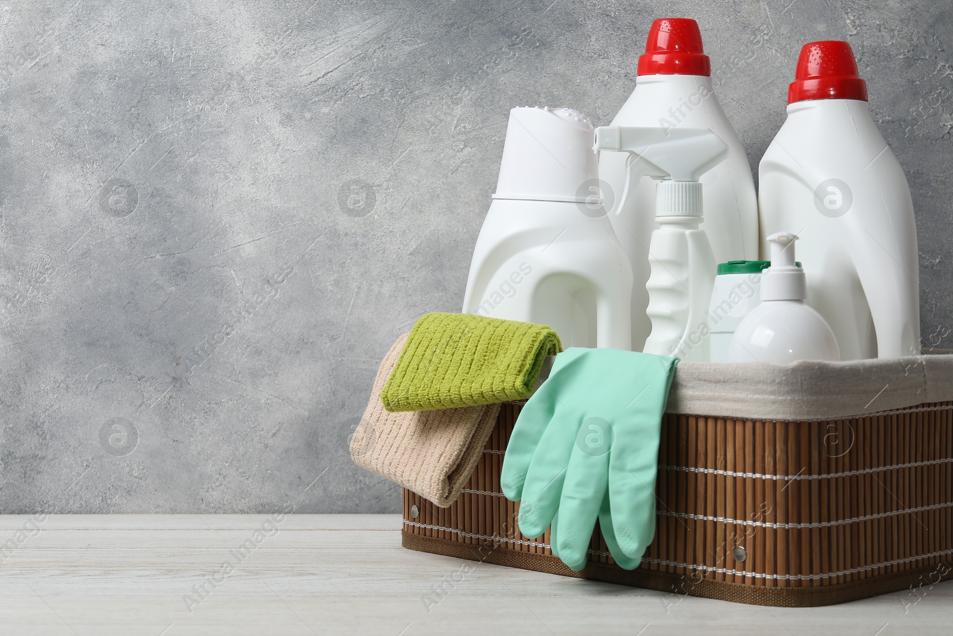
Looking through the camera, the beige knitted towel located at x=422, y=440 is about 1.2 meters away.
The direct distance between the green knitted towel located at x=468, y=362 and the spot at x=928, y=490 works out to 0.4 meters.
In camera coordinates, the green rubber glove has a depth of 1.1 meters.
The spray trigger nozzle appears at a camera distance of 1.2 meters.
The estimated depth of the spot at x=3, y=354 from the camera is 1.4 meters.
Taking depth into account, the spray trigger nozzle located at x=663, y=157 and the green rubber glove located at x=590, y=453 are 0.3 meters apart.
